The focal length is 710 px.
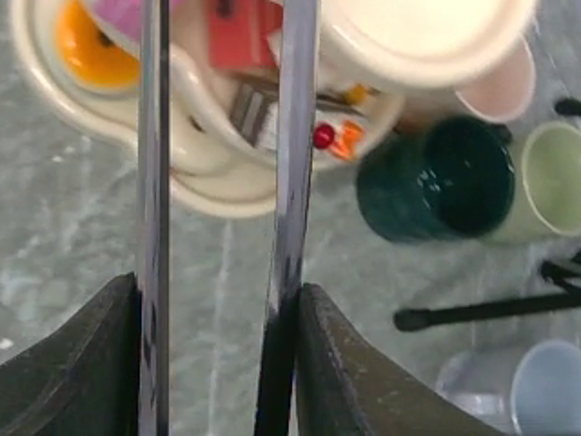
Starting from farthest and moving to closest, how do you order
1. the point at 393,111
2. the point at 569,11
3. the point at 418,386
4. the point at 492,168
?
the point at 569,11
the point at 492,168
the point at 393,111
the point at 418,386

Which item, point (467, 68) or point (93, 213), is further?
point (93, 213)

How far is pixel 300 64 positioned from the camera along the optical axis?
14.5 cm

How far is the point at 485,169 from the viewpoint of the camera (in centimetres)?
54.0

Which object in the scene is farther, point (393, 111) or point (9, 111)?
point (9, 111)

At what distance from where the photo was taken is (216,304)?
496mm

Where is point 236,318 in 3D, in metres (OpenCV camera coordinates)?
(-0.038, 0.071, 0.502)

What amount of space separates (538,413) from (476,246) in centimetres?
14.5

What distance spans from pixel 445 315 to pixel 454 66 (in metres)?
0.289

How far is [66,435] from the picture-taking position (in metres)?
0.084

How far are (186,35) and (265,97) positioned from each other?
5.9 centimetres

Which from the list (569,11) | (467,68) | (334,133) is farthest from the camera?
(569,11)

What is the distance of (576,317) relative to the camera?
0.659 metres

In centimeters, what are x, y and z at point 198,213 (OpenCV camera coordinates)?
(-6.5, -0.3, 49.7)

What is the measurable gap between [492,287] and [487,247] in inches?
1.35

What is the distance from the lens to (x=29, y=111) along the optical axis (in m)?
0.451

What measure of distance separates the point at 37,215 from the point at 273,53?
0.197 metres

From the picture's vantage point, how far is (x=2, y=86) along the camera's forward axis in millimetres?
445

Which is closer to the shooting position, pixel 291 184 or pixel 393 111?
pixel 291 184

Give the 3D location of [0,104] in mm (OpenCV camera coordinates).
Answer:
(-185, -73, 443)

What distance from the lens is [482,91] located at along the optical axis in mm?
566

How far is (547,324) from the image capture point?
2.102 feet

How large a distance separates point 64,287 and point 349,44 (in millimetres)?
266
